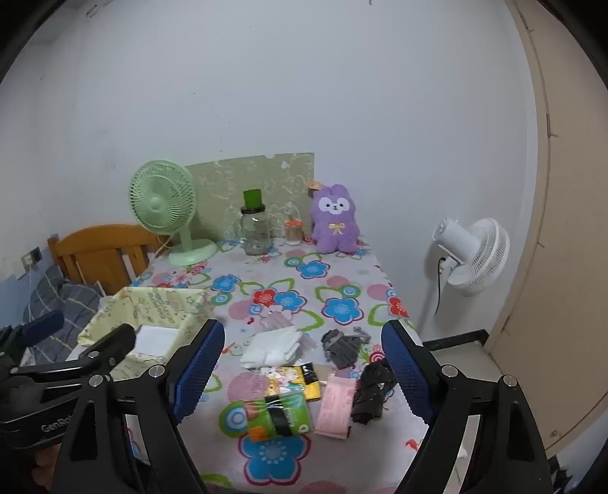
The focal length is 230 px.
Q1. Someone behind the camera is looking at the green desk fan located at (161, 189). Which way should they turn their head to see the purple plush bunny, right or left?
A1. right

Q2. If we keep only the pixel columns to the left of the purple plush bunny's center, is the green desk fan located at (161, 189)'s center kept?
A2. yes

